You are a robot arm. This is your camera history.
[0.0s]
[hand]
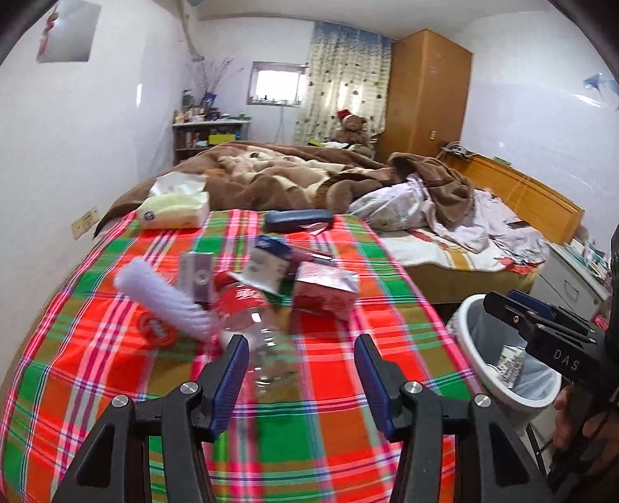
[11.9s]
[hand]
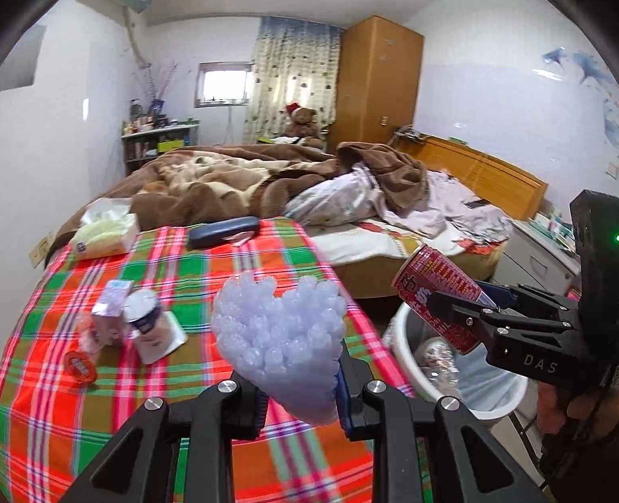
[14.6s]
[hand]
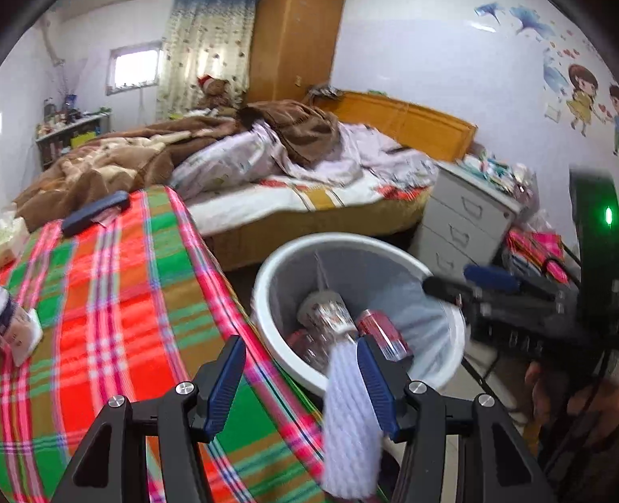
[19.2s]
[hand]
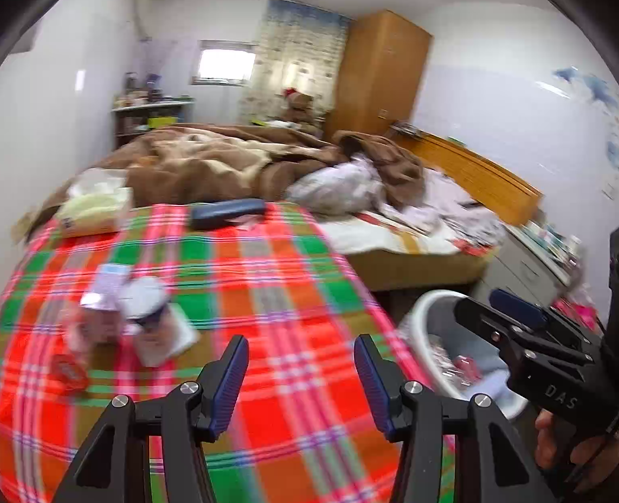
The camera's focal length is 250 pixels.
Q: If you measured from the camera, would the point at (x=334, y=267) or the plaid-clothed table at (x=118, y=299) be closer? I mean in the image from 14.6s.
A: plaid-clothed table at (x=118, y=299)
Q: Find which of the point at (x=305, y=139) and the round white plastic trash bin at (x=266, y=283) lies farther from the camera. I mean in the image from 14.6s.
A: point at (x=305, y=139)
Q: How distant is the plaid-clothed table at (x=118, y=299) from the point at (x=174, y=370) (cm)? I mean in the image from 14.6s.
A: 11.3
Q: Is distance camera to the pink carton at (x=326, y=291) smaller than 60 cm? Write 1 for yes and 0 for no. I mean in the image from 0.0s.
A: 1
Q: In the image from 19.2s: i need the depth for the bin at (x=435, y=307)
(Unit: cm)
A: 36.5
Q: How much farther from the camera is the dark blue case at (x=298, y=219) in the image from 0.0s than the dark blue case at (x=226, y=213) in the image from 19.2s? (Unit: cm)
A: 8.5
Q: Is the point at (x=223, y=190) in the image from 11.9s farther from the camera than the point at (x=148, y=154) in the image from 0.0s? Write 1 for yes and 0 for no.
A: 0
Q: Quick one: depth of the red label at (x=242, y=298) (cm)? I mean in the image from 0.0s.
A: 21.6
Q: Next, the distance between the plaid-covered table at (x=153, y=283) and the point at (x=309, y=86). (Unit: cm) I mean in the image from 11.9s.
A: 272.8
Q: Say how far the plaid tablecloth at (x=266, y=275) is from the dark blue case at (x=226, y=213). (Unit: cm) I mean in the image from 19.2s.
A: 14.4
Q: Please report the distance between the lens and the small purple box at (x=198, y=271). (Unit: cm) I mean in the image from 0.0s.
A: 23.1
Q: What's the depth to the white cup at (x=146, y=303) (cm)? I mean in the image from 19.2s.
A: 16.6
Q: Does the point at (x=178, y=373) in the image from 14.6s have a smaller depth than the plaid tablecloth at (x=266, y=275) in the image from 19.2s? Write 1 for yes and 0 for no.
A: 1
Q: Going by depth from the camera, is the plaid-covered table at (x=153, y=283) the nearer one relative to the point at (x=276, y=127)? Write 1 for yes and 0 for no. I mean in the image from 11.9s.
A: 1
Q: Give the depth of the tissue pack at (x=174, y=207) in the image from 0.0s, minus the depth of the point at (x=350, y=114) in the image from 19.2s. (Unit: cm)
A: -160.9
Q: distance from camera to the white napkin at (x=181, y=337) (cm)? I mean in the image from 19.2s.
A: 20.6
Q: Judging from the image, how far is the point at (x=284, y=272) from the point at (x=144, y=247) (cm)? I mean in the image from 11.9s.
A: 28.2
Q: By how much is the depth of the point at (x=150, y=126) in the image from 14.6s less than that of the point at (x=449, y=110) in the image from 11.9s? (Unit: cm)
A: 34.9
